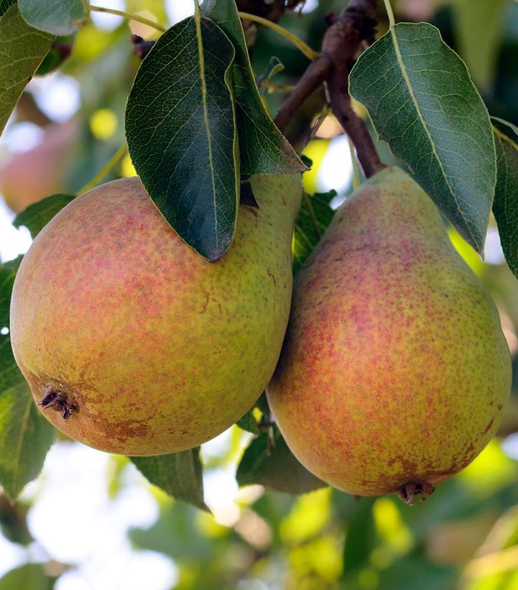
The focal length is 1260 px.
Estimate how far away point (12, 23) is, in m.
0.369
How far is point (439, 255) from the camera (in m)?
0.388
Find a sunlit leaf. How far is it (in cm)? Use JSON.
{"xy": [432, 122], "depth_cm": 36.8}
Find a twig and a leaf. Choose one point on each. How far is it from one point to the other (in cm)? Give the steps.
Twig: at (303, 90), depth ≈ 42.2 cm
Leaf: at (188, 134), depth ≈ 35.9 cm
Difference in the image plane ≈ 4.2 cm
Depth difference = 42.2 - 35.9 = 6.3 cm
Total distance = √(difference in the image plane² + depth difference²) = √(4.2² + 6.3²) = 7.6 cm
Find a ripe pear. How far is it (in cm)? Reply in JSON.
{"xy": [389, 348], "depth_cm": 35.9}
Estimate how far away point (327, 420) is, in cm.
36.5
